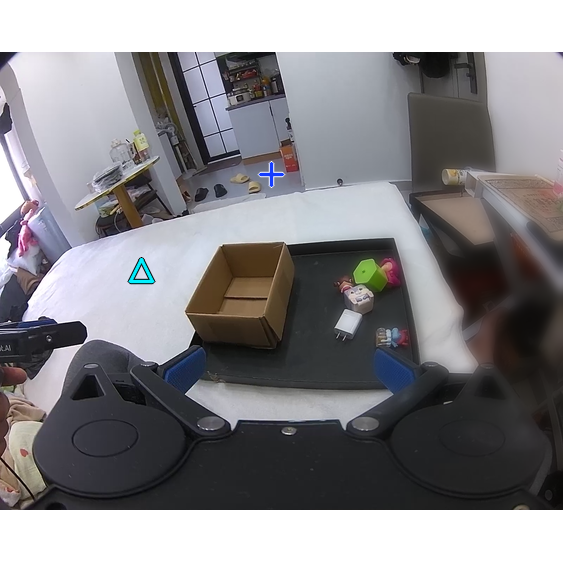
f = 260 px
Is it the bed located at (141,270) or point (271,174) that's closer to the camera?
The bed located at (141,270)
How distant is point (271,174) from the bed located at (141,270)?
1941 millimetres
